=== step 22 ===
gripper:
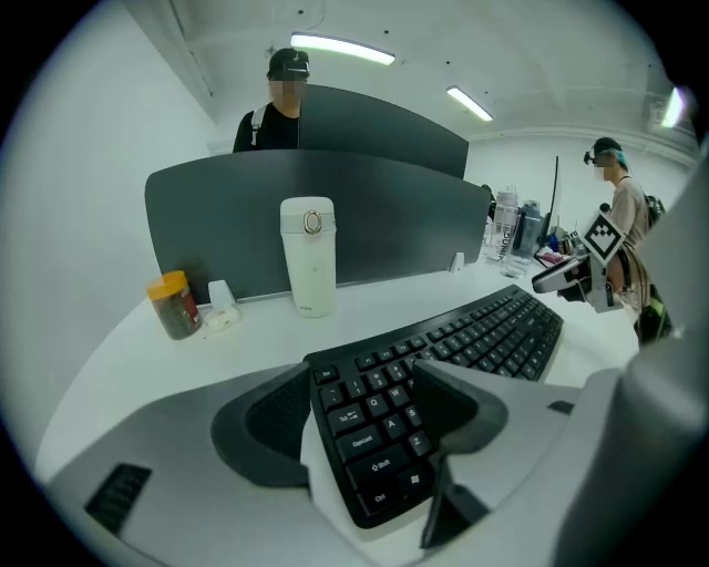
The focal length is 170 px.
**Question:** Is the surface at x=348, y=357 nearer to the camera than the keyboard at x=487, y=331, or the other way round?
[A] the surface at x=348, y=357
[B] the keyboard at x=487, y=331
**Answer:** [A]

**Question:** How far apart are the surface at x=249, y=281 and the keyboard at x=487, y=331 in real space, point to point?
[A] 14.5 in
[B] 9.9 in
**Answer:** [A]

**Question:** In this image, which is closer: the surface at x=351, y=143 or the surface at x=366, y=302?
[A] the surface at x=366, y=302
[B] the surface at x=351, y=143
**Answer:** [A]

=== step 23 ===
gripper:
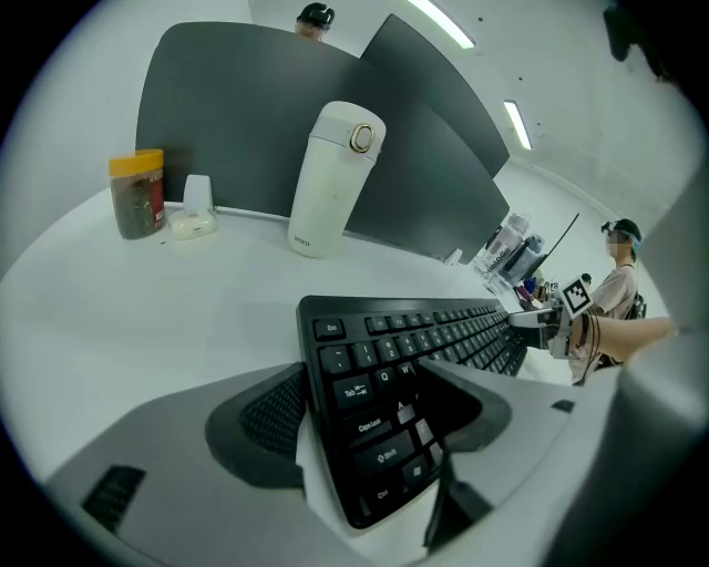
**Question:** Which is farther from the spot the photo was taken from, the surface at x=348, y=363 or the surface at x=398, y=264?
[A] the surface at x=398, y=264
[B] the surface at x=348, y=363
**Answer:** [A]

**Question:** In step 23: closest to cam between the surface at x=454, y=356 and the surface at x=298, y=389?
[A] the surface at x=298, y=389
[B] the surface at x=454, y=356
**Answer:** [A]

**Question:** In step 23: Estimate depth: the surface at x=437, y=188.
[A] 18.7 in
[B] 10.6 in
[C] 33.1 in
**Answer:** [B]

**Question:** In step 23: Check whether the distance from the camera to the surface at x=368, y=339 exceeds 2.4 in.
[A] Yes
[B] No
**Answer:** [A]

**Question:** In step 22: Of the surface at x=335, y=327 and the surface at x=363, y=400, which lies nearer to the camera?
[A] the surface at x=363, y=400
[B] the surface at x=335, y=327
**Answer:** [A]

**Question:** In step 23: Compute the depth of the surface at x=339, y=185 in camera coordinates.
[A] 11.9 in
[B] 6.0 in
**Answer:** [B]

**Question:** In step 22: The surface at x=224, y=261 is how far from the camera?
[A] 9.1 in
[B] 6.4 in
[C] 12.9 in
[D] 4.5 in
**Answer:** [A]

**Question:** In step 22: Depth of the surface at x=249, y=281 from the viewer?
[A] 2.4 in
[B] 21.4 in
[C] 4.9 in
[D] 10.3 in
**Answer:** [D]

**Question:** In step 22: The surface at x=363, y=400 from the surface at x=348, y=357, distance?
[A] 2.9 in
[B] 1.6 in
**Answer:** [B]

